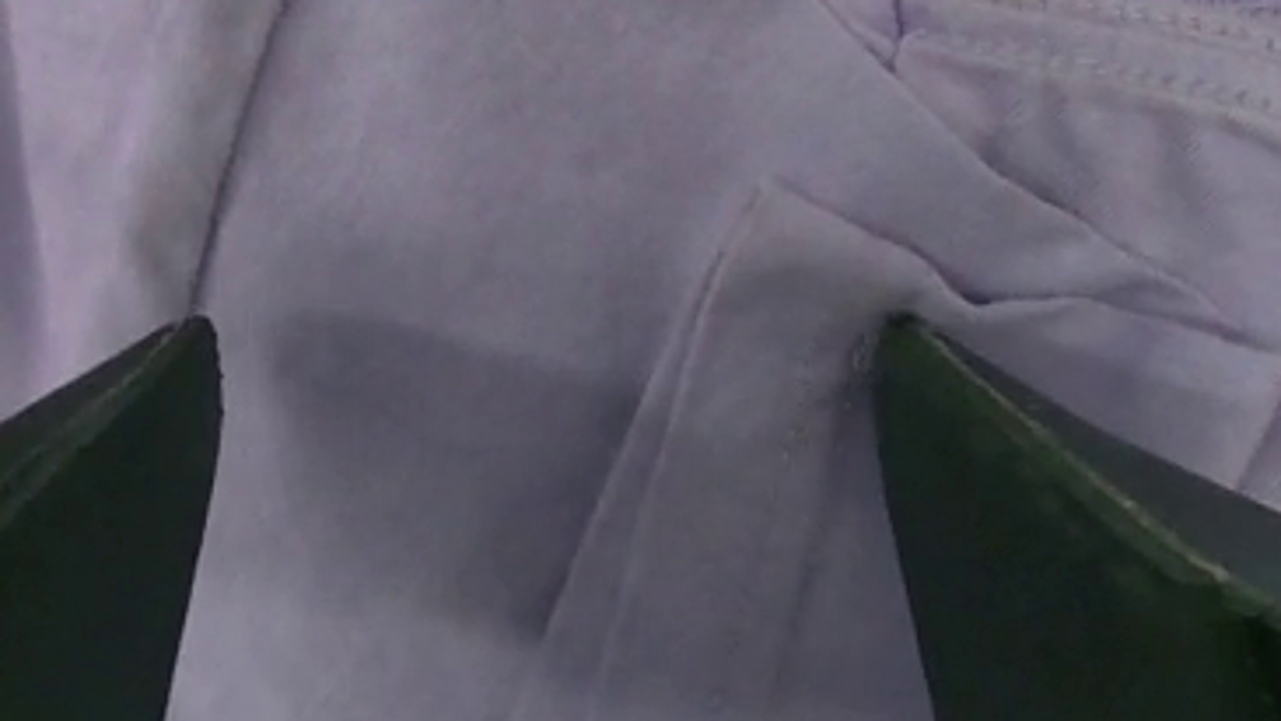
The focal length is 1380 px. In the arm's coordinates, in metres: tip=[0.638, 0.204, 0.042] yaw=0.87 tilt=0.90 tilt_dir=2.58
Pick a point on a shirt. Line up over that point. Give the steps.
Shirt: pixel (460, 26)
Spot straight below the gripper: (545, 350)
Offset right in the image ≈ -0.008 m
Offset up in the image ≈ 0.035 m
Image right, in the arm's axes = (cos(yaw), sin(yaw)) = (cos(0.87), sin(0.87)) = (0.645, 0.764)
Image up, in the arm's axes = (-sin(yaw), cos(yaw)) = (-0.764, 0.645)
Move = offset right × image right + offset up × image up = -0.008 × (0.645, 0.764) + 0.035 × (-0.764, 0.645) = (-0.032, 0.016) m
New position = tip + move = (0.638, 0.204) + (-0.032, 0.016) = (0.606, 0.220) m
Length of the move = √((-0.032)² + 0.016²) = 0.036 m
Lined up already (within 0.02 m)? 0.036 ≥ 0.02, so no
